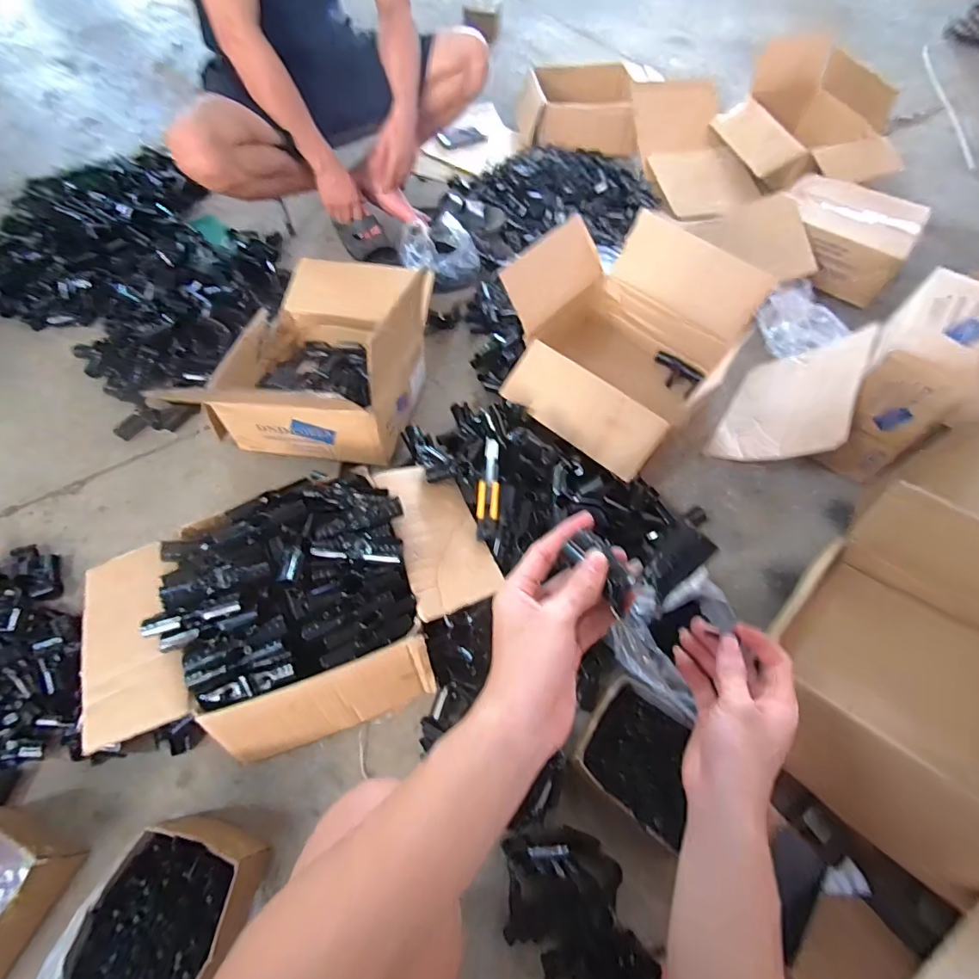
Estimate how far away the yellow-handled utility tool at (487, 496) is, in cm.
81.4
